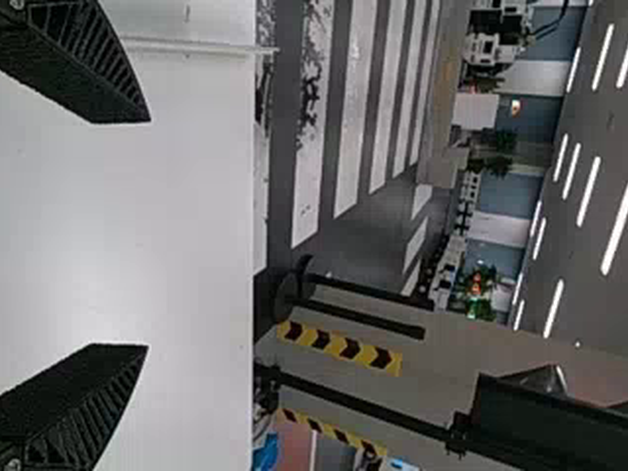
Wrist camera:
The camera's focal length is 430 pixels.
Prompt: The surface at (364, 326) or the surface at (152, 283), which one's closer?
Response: the surface at (152, 283)

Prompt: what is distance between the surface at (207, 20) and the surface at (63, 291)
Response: 0.322 meters

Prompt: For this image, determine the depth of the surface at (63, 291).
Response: 0.368 meters

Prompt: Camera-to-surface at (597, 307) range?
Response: 5.639 meters

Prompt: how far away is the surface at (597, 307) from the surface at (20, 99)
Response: 6.697 meters

